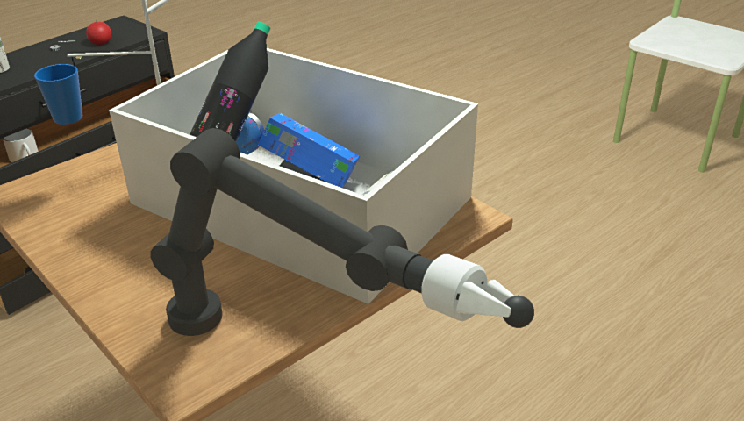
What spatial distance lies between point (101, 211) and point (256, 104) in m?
0.454

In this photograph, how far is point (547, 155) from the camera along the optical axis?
10.768 ft

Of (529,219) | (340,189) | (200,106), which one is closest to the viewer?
(340,189)

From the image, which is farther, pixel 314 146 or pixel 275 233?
pixel 314 146

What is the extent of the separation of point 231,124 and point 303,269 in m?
0.321

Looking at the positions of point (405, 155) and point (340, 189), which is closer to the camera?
point (340, 189)

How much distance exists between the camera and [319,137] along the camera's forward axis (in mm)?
1639

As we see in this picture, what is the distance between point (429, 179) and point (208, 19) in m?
3.591

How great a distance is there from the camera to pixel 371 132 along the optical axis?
1.679m

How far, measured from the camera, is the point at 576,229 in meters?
2.842

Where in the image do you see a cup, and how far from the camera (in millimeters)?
(60, 92), 1527 millimeters

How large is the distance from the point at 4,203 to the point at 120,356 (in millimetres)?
585

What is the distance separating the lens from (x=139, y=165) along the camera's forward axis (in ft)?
5.034

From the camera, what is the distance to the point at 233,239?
1481mm

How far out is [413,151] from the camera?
164.0 centimetres

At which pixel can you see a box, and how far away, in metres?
(308, 150), 1.600 metres

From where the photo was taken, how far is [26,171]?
2.316 metres

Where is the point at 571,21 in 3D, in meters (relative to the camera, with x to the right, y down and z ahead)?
(1.186, -1.123, 4.558)

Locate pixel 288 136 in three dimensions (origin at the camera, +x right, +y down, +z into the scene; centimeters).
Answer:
(-17.5, -15.5, 160.0)
